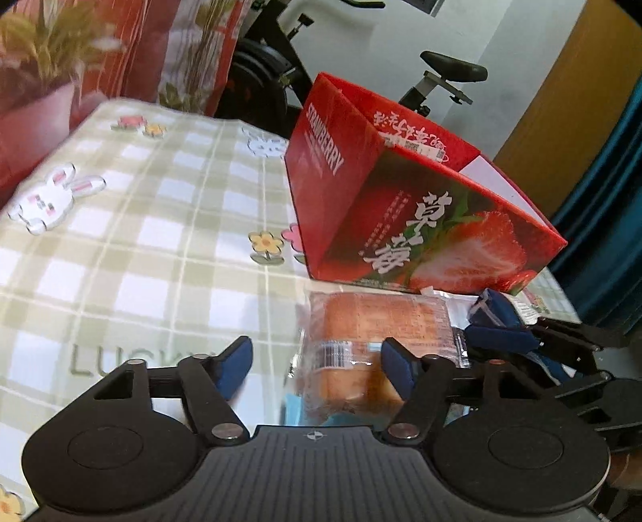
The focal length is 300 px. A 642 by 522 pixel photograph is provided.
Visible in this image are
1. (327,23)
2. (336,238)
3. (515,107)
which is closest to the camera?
(336,238)

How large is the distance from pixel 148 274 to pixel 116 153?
0.594 ft

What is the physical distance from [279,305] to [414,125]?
1.082 ft

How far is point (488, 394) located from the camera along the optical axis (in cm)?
6.9

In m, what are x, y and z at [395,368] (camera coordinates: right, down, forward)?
(0.034, 0.041, 0.120)

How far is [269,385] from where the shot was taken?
0.578 feet

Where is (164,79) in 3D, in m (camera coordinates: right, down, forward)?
(-0.322, -0.407, 0.484)

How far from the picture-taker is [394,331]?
176 mm

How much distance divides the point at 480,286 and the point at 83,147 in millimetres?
487

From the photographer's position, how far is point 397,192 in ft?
0.637

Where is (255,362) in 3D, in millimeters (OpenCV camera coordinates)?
(-38, 58, 183)

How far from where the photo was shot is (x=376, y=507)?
0.126 feet

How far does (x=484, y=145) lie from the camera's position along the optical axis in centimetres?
87.3

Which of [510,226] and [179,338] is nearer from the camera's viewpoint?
[179,338]

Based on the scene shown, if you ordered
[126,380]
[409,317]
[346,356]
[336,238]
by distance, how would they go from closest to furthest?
[126,380] → [346,356] → [409,317] → [336,238]

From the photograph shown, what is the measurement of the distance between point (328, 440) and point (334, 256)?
182mm

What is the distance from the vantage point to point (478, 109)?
3.077 ft

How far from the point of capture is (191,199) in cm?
25.9

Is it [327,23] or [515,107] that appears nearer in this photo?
[515,107]

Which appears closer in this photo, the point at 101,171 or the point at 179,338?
the point at 179,338

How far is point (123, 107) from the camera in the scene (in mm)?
336

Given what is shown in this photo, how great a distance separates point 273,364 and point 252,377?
0.057ft

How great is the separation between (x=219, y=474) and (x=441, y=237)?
0.236m
